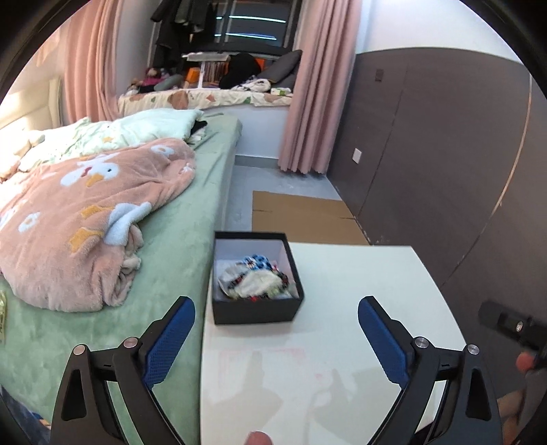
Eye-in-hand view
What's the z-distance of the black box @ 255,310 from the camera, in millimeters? 225
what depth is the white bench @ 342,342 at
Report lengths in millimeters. 246
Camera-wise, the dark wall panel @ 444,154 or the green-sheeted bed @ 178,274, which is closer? green-sheeted bed
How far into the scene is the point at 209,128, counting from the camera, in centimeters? 97
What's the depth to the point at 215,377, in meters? 0.19
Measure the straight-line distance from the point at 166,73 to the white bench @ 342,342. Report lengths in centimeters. 274
